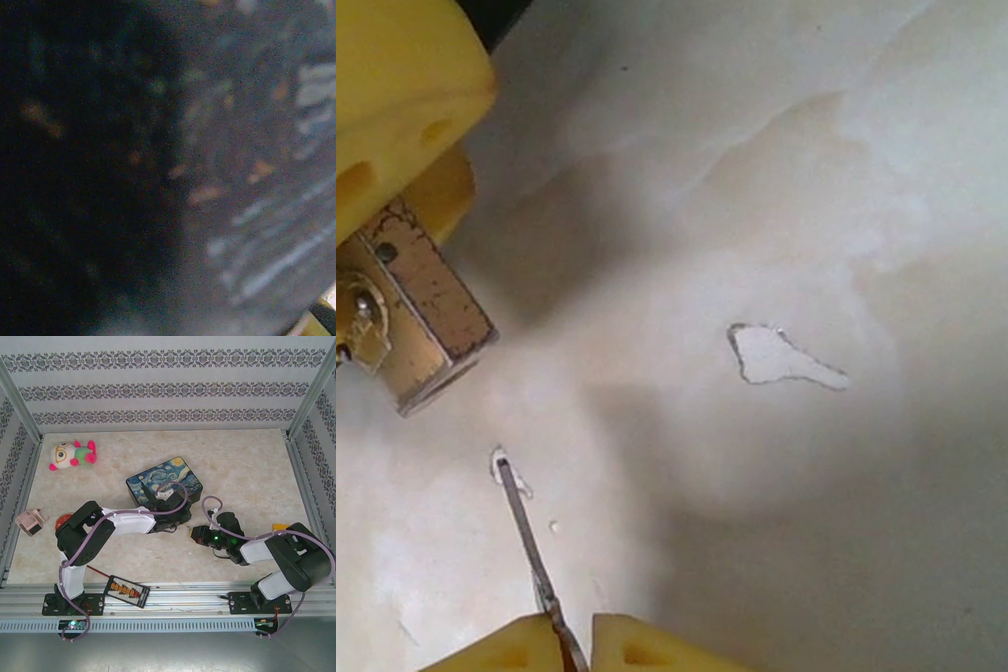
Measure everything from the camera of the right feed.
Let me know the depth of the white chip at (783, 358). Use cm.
Approximately 9 cm.
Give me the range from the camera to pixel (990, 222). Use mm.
I'd estimate 78 mm.
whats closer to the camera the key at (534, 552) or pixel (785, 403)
It's pixel (785, 403).
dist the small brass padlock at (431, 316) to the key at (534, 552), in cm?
About 4 cm.
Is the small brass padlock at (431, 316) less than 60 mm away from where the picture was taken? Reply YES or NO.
NO
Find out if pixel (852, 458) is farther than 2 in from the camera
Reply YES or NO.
YES
